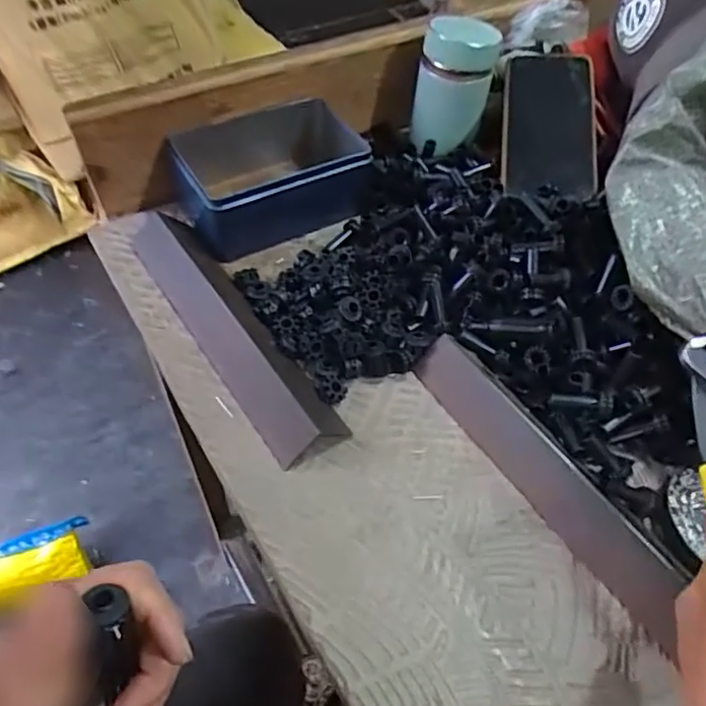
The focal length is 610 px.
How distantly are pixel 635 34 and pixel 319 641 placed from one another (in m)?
0.56

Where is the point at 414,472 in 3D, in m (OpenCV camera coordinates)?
(0.039, 0.076, 0.392)

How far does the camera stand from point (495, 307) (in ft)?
1.48

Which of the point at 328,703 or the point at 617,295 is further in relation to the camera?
the point at 328,703

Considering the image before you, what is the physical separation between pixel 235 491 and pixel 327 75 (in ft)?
1.23

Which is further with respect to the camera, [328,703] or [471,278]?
[328,703]

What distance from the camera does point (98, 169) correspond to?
18.85 inches

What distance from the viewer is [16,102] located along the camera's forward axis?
56.41 inches

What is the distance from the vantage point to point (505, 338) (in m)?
0.43

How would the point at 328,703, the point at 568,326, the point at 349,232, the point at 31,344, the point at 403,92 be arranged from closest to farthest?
the point at 568,326 < the point at 349,232 < the point at 403,92 < the point at 328,703 < the point at 31,344

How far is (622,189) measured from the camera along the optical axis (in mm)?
418

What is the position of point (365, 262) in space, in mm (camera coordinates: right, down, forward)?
(10, -73, 492)

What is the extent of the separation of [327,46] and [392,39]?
0.07m

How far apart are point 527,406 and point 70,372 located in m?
1.33

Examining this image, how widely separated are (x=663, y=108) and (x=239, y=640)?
1.740ft

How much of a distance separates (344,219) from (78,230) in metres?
1.43

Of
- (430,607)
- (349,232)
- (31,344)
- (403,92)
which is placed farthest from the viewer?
(31,344)

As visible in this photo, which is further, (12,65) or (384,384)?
(12,65)

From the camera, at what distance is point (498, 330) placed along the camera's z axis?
0.43 m

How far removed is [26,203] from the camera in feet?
5.34

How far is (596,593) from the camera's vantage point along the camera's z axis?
13.78 inches

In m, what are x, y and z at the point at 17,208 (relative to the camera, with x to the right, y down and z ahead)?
(-0.888, -0.383, 1.624)

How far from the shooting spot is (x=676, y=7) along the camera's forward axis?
53.3cm
